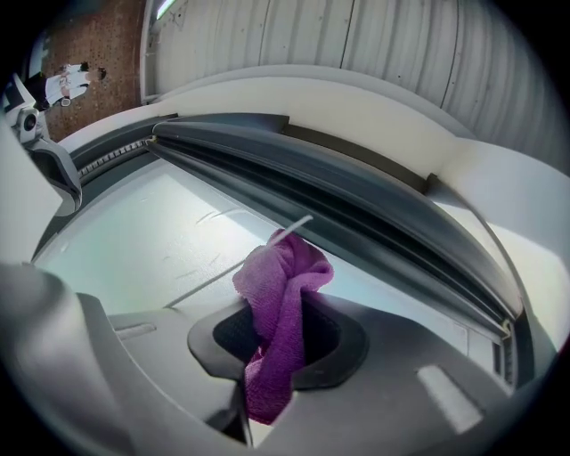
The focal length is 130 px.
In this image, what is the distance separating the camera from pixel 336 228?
114 mm

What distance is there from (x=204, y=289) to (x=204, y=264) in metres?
0.03

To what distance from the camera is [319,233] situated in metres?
0.12

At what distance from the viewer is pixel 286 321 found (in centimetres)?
8.3

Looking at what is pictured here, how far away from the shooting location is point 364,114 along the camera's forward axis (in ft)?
1.71

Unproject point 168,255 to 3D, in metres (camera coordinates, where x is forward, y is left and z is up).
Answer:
(0.140, 0.147, -0.039)

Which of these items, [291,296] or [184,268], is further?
[184,268]

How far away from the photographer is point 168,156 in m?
0.18

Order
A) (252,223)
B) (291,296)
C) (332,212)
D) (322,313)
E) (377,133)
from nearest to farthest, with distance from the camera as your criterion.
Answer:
1. (322,313)
2. (291,296)
3. (332,212)
4. (252,223)
5. (377,133)

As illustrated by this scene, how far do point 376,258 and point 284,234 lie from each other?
85 mm

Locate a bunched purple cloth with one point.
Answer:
(283,276)

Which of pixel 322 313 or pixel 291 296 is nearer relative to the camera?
pixel 322 313

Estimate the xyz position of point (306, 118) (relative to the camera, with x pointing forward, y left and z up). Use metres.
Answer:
(0.683, -0.141, 0.648)

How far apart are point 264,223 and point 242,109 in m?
1.13

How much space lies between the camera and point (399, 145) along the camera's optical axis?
0.51 metres

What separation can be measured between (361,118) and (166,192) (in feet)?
2.89

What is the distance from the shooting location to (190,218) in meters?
0.19

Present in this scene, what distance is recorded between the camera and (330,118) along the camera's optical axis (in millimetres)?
620
